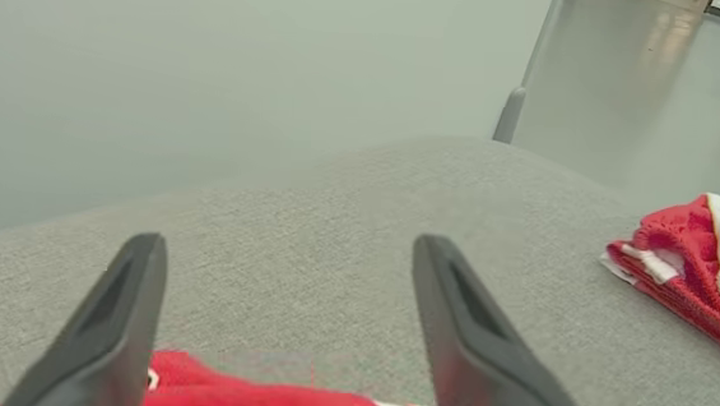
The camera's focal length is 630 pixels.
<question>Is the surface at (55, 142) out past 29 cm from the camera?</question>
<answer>Yes.</answer>
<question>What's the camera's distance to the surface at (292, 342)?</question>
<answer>About 27.5 cm.</answer>
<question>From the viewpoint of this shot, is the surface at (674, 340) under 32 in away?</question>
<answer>Yes.</answer>
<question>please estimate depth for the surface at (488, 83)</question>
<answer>About 105.8 cm.</answer>
